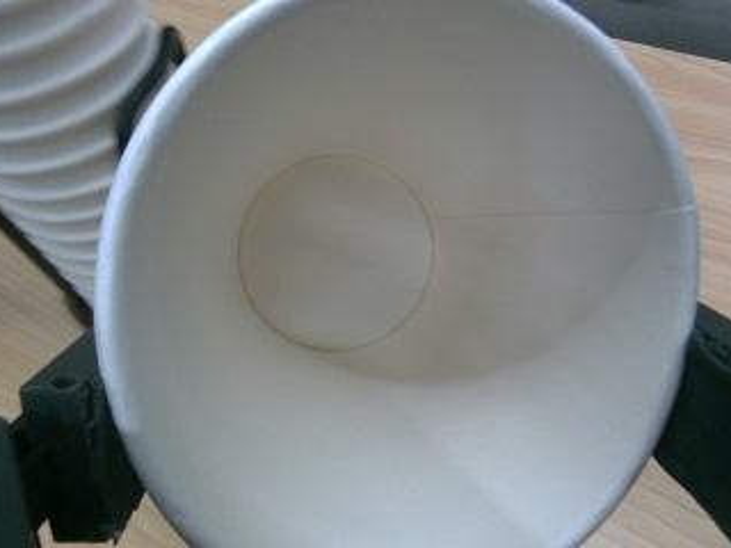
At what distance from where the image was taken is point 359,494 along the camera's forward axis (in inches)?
3.09

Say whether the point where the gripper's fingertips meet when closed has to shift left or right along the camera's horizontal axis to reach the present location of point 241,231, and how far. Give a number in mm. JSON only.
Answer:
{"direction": "left", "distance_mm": 35}

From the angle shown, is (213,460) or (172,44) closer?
(213,460)

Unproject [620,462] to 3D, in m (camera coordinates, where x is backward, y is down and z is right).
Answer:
(-0.074, 0.028, 0.038)

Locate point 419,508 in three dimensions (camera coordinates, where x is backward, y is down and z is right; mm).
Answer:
(-78, 37, 8)

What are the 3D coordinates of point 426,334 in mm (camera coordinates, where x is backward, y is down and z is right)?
(-116, 14, 14)

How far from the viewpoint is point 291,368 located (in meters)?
0.104

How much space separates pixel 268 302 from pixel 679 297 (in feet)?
0.280

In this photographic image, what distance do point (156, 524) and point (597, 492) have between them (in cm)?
19.0

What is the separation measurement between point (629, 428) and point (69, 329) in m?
0.269

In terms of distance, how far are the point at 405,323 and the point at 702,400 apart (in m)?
0.066

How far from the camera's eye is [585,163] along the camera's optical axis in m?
0.081

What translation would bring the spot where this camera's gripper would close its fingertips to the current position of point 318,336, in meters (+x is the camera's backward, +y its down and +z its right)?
(-0.012, 0.009, -0.019)

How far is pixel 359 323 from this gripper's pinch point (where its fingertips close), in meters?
0.017

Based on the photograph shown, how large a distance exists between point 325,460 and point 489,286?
48 mm

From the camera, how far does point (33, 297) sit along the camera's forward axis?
273mm

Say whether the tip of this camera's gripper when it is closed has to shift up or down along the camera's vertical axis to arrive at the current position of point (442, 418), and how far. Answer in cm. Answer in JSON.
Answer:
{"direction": "down", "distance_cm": 2.1}

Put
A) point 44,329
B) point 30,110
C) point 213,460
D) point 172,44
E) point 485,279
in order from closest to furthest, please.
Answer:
1. point 213,460
2. point 485,279
3. point 30,110
4. point 172,44
5. point 44,329

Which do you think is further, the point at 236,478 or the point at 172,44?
the point at 172,44

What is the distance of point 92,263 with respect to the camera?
0.206 meters

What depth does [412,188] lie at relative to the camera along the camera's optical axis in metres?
0.114

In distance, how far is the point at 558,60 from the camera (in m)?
0.071

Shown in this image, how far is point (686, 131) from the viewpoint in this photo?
1.081 feet

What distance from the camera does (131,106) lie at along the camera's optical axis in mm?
163

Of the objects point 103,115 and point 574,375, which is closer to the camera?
point 574,375

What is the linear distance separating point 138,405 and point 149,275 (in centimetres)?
1.7

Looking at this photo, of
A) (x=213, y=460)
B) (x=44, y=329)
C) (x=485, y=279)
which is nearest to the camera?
(x=213, y=460)
